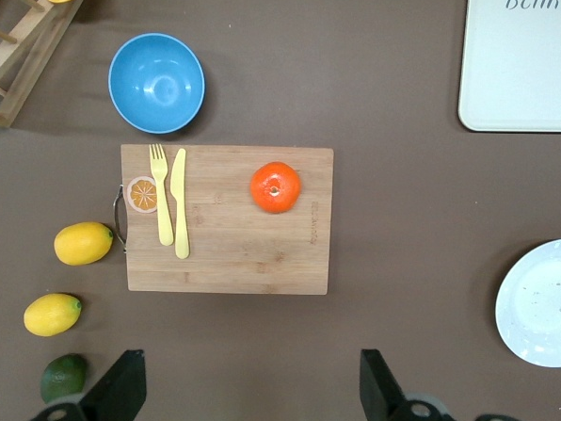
Work out how far pixel column 392, row 292 is from the camera's viewpoint. [centimetres] Answer: 61.5
Along the viewing direction, how far away is pixel column 441, row 184 (centimetres)? Answer: 59.2
Give me the depth of pixel column 347, row 168. [centimetres] Answer: 58.5
From where this photo was taken, how far away is pixel column 323, row 412 (centimetres)? Answer: 64.3
How long would a straight line from pixel column 347, row 168 to pixel column 436, row 142 be (centimetres)? Answer: 14.6
